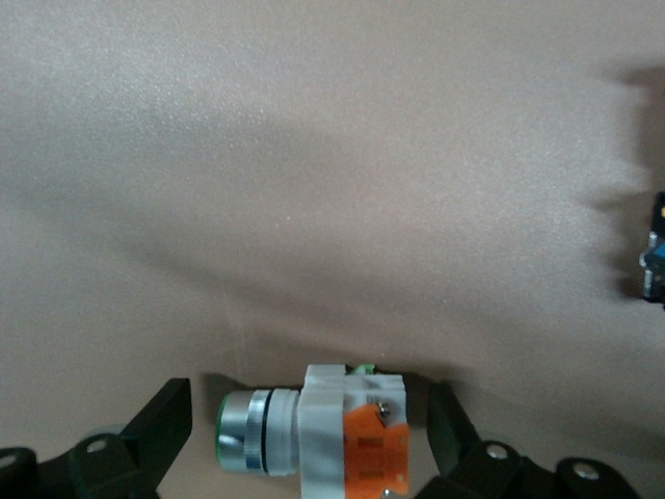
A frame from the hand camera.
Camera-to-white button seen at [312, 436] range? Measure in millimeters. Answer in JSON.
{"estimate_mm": 123}
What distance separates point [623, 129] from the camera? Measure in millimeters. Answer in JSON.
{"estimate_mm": 128}
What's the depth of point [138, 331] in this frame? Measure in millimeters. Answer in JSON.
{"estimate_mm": 151}
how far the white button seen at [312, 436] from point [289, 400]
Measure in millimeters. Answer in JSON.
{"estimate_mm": 15}
